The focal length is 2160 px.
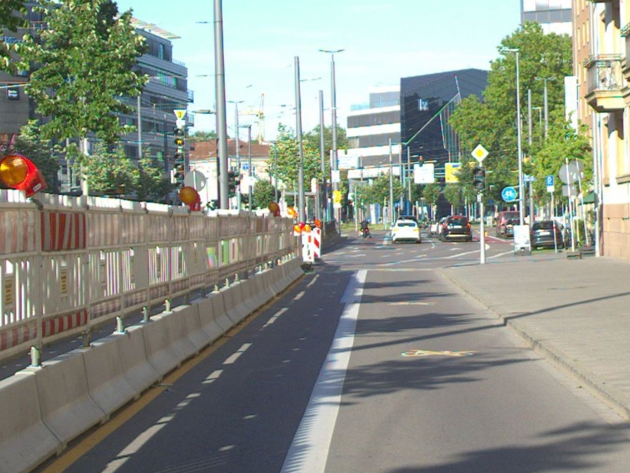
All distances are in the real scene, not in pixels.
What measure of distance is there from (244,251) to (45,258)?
17.3 m

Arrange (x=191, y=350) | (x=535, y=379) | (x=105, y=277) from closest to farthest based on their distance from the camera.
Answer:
(x=105, y=277), (x=535, y=379), (x=191, y=350)

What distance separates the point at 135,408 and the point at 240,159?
4783cm

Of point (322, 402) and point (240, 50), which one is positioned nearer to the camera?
point (322, 402)

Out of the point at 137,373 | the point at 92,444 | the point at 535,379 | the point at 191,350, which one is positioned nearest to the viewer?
the point at 92,444

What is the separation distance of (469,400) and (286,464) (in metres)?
4.49

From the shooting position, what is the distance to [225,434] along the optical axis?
558 inches

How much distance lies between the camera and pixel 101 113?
3757 cm

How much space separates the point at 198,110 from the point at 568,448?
48.9 meters

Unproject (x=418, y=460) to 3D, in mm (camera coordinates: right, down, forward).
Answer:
(612, 1313, 12724)

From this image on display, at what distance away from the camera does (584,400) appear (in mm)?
16825

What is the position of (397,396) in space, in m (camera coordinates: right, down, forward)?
(0.66, 1.27, 17.32)

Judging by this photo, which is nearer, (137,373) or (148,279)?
(137,373)

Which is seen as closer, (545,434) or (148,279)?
(545,434)

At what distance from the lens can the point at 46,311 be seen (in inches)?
534

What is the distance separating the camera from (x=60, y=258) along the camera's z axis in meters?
14.1

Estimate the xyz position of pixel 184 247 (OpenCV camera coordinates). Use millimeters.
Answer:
(-1351, 113, 22513)

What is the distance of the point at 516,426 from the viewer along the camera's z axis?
48.1 ft

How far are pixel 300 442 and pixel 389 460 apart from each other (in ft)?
3.37

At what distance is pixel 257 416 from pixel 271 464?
2.98m

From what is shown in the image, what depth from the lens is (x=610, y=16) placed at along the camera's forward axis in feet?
217

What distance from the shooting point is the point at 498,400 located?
55.2 ft

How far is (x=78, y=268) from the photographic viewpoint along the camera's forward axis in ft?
49.0
